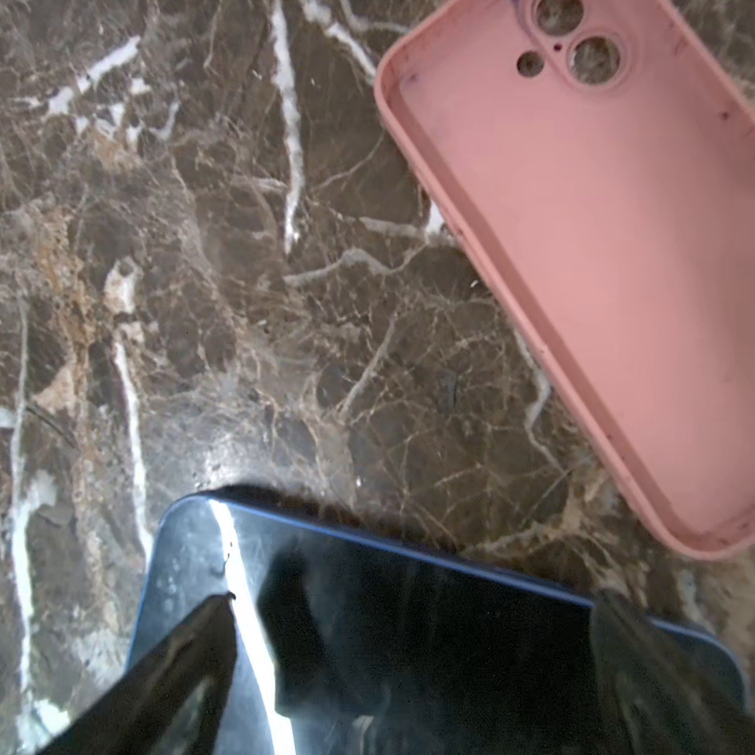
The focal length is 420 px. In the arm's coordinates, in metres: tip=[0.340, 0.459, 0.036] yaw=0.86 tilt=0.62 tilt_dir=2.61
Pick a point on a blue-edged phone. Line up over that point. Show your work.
Blue-edged phone: pixel (430, 659)
Going straight down, the gripper lands at: (413, 597)
Error right in the image ≈ 0.004 m
Error up in the image ≈ -0.014 m
Image right, in the arm's axes = (cos(yaw), sin(yaw)) = (cos(0.86), sin(0.86)) = (0.652, 0.758)
Image up, in the arm's axes = (-sin(yaw), cos(yaw)) = (-0.758, 0.652)
Move = error right × image right + error up × image up = 0.004 × (0.652, 0.758) + (-0.014) × (-0.758, 0.652) = (0.013, -0.006) m
Goal = tip + move = (0.340, 0.459) + (0.013, -0.006) = (0.353, 0.453) m
Distance to move = √(0.013² + (-0.006)²) = 0.014 m
Lined up before moving (within 0.02 m)? 0.014 < 0.02, so yes
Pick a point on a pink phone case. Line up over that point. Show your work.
Pink phone case: pixel (659, 294)
Going straight down, the gripper lands at: (413, 597)
Error right in the image ≈ 0.066 m
Error up in the image ≈ 0.071 m
Image right, in the arm's axes = (cos(yaw), sin(yaw)) = (cos(0.86), sin(0.86)) = (0.652, 0.758)
Image up, in the arm's axes = (-sin(yaw), cos(yaw)) = (-0.758, 0.652)
Move = error right × image right + error up × image up = 0.066 × (0.652, 0.758) + 0.071 × (-0.758, 0.652) = (-0.011, 0.096) m
Goal = tip + move = (0.340, 0.459) + (-0.011, 0.096) = (0.329, 0.555) m
Distance to move = √((-0.011)² + 0.096²) = 0.097 m
Lined up before moving (within 0.02 m)? 0.097 ≥ 0.02, so no
